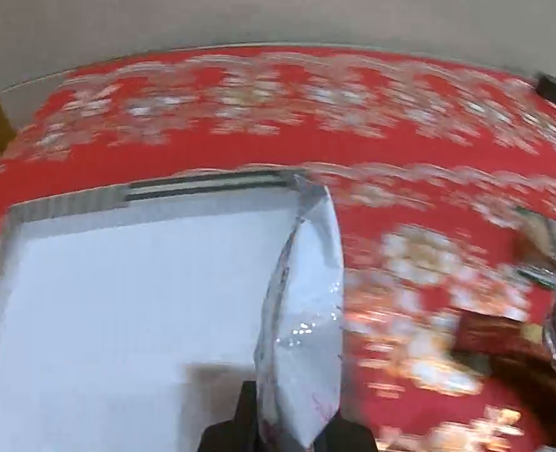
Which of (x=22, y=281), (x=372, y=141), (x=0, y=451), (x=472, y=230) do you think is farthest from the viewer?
(x=372, y=141)

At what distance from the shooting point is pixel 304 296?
0.283 ft

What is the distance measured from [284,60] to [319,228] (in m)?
0.457

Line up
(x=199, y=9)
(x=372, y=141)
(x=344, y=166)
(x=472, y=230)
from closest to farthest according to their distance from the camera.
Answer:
(x=472, y=230), (x=344, y=166), (x=372, y=141), (x=199, y=9)

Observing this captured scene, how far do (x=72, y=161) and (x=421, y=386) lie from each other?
0.352 metres

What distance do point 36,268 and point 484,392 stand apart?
313mm

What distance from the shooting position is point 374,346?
20.9 centimetres

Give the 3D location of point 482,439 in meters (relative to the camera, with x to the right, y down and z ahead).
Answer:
(0.115, 0.114, 0.167)

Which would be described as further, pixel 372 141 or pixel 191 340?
pixel 372 141

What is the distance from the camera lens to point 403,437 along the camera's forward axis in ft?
0.560

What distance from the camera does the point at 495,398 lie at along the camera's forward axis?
0.605 ft

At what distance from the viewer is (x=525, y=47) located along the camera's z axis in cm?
54.8

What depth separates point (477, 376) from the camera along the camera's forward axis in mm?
195

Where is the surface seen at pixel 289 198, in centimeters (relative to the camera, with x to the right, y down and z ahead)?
(0.8, -2.0, 27.1)

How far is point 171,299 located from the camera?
0.225 meters

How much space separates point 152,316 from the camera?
0.216 m

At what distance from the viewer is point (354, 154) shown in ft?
1.113

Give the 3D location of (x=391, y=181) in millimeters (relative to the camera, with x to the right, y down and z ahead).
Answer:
(95, -40, 314)

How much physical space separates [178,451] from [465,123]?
0.432 meters

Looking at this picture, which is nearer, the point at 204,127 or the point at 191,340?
the point at 191,340

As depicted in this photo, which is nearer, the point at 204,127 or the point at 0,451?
the point at 0,451

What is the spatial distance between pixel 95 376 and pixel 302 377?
0.538 feet

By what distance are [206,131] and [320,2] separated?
322 mm
